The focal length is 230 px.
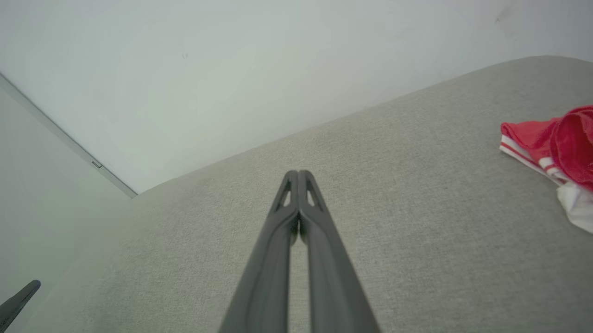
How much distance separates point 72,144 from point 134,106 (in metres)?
0.40

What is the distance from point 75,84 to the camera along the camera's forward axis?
0.72 metres

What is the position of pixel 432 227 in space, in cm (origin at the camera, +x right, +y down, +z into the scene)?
(12.7, 5.8, 20.5)

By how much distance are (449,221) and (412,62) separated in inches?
19.48

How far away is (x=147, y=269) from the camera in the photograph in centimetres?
34.1

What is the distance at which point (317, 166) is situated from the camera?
351 millimetres

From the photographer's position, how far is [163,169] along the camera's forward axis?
35.72 inches

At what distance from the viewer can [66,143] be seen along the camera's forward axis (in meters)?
0.86

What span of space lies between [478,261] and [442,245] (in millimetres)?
27

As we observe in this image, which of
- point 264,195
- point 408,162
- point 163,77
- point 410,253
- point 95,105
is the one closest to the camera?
point 410,253

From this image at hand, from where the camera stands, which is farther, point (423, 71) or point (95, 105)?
point (95, 105)

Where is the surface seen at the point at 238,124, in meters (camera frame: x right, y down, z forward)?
(-0.181, -0.127, 0.722)

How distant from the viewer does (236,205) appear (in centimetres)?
36.3

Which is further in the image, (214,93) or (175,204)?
(214,93)

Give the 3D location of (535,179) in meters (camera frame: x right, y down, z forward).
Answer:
(0.220, 0.014, 0.196)

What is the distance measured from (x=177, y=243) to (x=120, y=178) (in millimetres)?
876

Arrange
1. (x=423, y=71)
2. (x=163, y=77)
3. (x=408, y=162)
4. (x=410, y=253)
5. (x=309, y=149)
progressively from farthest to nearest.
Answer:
(x=163, y=77) → (x=423, y=71) → (x=309, y=149) → (x=408, y=162) → (x=410, y=253)

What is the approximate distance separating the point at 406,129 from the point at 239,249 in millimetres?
288

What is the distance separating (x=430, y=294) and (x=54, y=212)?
1.18 m

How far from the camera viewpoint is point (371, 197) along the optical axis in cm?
25.7

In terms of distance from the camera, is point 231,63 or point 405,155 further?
point 231,63

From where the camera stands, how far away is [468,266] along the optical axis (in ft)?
0.56

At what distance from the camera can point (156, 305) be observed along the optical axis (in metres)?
0.28
